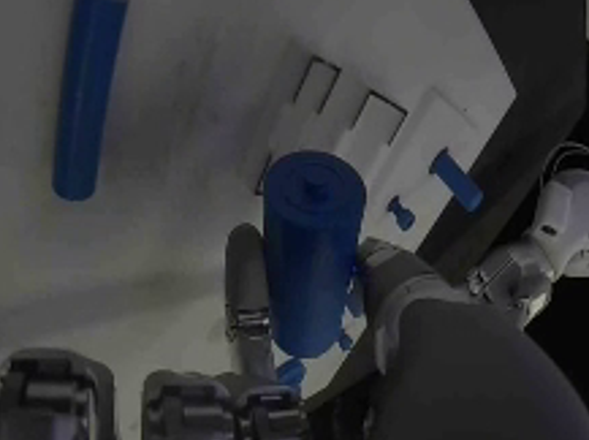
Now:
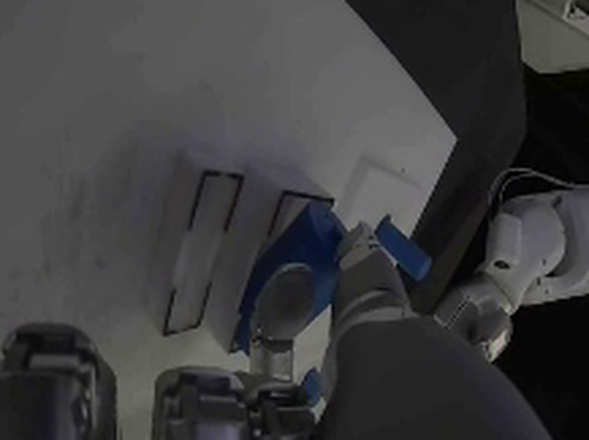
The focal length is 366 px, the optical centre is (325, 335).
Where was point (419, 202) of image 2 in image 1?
[477, 144]
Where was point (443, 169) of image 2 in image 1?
[502, 119]
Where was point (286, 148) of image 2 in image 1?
[372, 59]
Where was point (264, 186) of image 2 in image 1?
[355, 82]
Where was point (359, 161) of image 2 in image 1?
[429, 89]
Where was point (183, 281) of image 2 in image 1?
[279, 148]
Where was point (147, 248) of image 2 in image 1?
[253, 114]
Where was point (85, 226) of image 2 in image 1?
[210, 80]
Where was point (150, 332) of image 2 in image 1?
[243, 190]
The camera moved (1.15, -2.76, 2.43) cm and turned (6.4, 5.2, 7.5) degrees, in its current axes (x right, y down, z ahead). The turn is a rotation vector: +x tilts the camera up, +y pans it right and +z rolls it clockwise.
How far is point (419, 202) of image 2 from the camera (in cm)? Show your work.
Same point in image 1: (477, 144)
Lens distortion: too large to triangulate
Estimated depth ≈ 31.8 cm
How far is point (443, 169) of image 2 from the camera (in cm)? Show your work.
Same point in image 1: (502, 119)
Lens distortion: too large to triangulate
Estimated depth ≈ 33.3 cm
